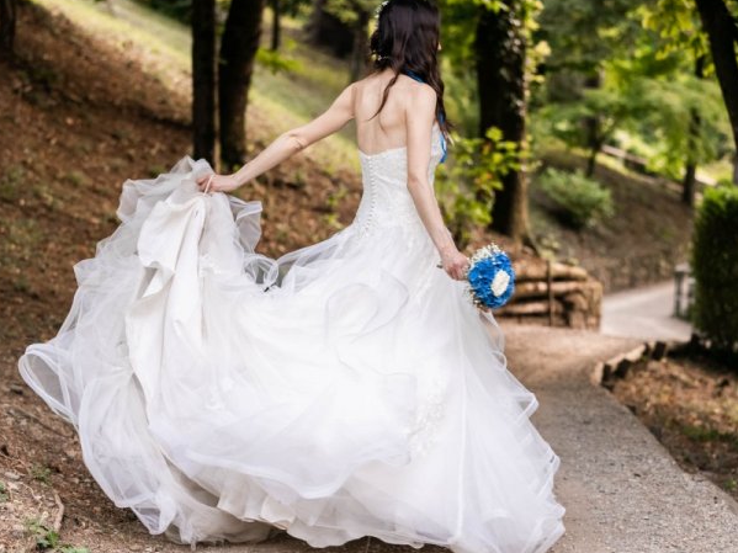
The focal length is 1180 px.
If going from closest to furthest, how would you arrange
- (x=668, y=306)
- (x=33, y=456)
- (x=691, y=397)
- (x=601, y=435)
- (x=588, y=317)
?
1. (x=33, y=456)
2. (x=601, y=435)
3. (x=691, y=397)
4. (x=588, y=317)
5. (x=668, y=306)

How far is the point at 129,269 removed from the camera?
19.9 feet

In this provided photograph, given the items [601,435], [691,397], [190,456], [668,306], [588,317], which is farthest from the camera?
[668,306]

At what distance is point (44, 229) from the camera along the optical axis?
12722 millimetres

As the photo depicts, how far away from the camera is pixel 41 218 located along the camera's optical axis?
12960 mm

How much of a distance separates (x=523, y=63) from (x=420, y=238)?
475 inches

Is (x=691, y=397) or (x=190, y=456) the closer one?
(x=190, y=456)

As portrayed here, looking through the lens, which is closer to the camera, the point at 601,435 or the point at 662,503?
the point at 662,503

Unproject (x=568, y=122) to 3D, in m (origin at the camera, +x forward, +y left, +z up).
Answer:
(29.71, -5.02, 3.88)

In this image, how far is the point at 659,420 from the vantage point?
11.5m

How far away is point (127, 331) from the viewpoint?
574 centimetres

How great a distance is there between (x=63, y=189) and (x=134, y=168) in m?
1.63

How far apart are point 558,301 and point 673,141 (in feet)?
41.2

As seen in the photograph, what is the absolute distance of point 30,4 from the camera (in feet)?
66.7

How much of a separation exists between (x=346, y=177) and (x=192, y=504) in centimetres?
1349

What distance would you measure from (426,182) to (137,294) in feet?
5.03

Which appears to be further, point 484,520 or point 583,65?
point 583,65

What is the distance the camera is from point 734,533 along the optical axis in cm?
644

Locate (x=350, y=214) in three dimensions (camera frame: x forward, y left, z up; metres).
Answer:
(16.94, 0.27, 0.89)

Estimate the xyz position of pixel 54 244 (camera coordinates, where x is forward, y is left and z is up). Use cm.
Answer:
(1245, 333, 34)

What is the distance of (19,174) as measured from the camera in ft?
44.8

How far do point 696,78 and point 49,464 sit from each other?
23848mm

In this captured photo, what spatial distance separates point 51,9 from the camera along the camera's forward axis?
69.2 ft
